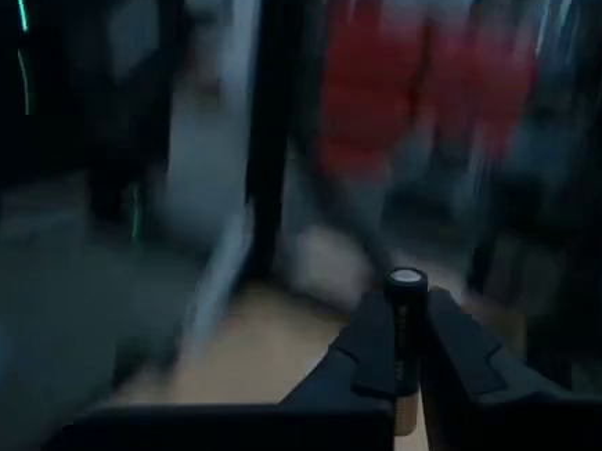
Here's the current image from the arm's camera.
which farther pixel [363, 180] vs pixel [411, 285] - Pixel [363, 180]
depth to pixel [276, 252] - 60.8 centimeters
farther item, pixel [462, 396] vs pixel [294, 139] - Pixel [294, 139]
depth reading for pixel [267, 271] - 58.8 centimeters
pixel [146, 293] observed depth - 54.0 centimeters
